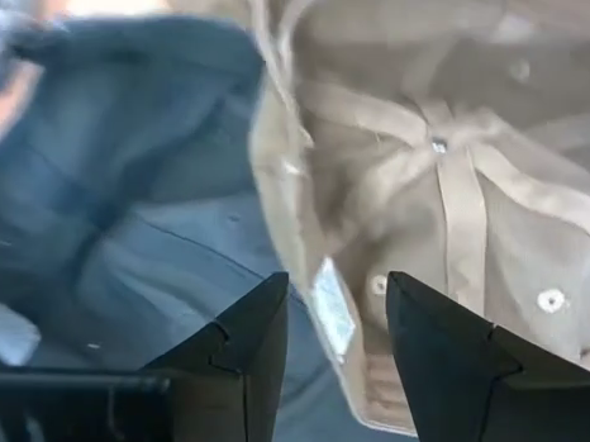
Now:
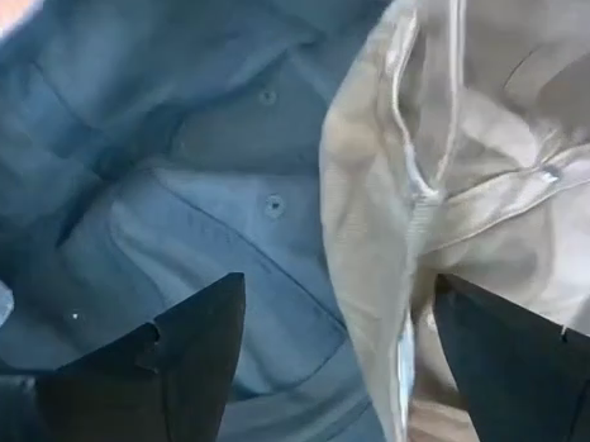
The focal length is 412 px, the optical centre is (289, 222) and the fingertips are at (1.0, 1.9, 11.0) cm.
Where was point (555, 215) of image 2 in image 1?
[442, 176]
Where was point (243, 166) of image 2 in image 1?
[203, 193]
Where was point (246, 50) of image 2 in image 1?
[186, 100]
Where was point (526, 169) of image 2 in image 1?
[416, 144]
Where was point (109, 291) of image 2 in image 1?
[114, 318]
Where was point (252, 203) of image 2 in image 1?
[215, 222]
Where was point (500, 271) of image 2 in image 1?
[410, 230]
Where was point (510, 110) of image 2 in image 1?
[397, 102]
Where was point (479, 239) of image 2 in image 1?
[390, 210]
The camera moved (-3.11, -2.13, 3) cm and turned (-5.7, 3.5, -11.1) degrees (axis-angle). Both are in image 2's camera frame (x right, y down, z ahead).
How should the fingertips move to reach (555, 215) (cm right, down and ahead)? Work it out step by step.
In image 1: (442, 176)
Lens distortion: small
Corrected for the turn = (442, 176) rotated by (5.7, -3.5, 11.1) degrees = (426, 163)
Parallax in x = 426 - 555 = -129 px
Pixels from centre = 426 - 289 = 137 px
Depth = (focal length * move right - pixels from centre * move ahead) / parallax = (412 * (-3.11) - 137 * 3) / (-129) = (-1281.32 - 411) / (-129) = -1692.32 / (-129) = 13.1 cm
Right of the camera = (x - centre x) * depth / focal length = (555 - 289) * 13.1 / 412 = 8.5 cm
Down from the camera = (y - centre y) * depth / focal length = (215 - 222) * 13.1 / 412 = -0.2 cm
Offset = (right, down, depth) - fingertips = (8.5, -0.2, 13.1) - (1.0, 1.9, 11.0) = (7.5, -2.1, 2.1) cm
Between the fingers? no
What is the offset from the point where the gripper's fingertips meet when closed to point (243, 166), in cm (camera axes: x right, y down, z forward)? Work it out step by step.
In image 1: (203, 193)
Lens distortion: small
Corrected for the turn = (203, 193) rotated by (5.7, -3.5, 11.1) degrees = (187, 132)
Parallax in x = 187 - 243 = -56 px
Pixels from centre = 187 - 289 = -102 px
Depth = (focal length * move right - pixels from centre * move ahead) / parallax = (412 * (-3.11) - (-102) * 3) / (-56) = (-1281.32 - (-306)) / (-56) = -975.32 / (-56) = 17.4 cm
Right of the camera = (x - centre x) * depth / focal length = (243 - 289) * 17.4 / 412 = -1.9 cm
Down from the camera = (y - centre y) * depth / focal length = (166 - 222) * 17.4 / 412 = -2.4 cm
Offset = (right, down, depth) - fingertips = (-1.9, -2.4, 17.4) - (1.0, 1.9, 11.0) = (-2.9, -4.3, 6.4) cm
Between the fingers? no
